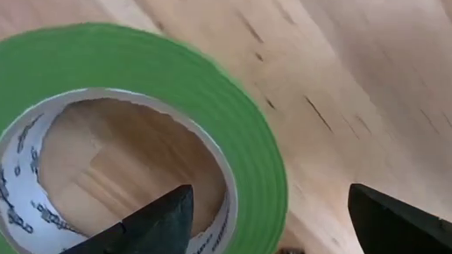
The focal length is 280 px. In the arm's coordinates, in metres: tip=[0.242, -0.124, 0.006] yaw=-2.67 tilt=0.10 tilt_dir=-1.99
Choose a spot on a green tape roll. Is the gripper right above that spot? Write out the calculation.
Green tape roll: pixel (47, 62)
Going straight down, the gripper lands at: (272, 186)
Error right in the image ≈ -0.076 m
Error up in the image ≈ 0.049 m
Image right, in the arm's axes = (cos(yaw), sin(yaw)) = (cos(-2.67), sin(-2.67)) = (-0.891, -0.454)
Image up, in the arm's axes = (-sin(yaw), cos(yaw)) = (0.454, -0.891)
Move = error right · image right + error up · image up = -0.076 · (-0.891, -0.454) + 0.049 · (0.454, -0.891) = (0.090, -0.009) m
Target = tip + move = (0.242, -0.124) + (0.090, -0.009) = (0.332, -0.133) m
Length of the move = √(0.090² + (-0.009)²) = 0.090 m
Lined up (within 0.02 m)? 0.090 ≥ 0.02, so no
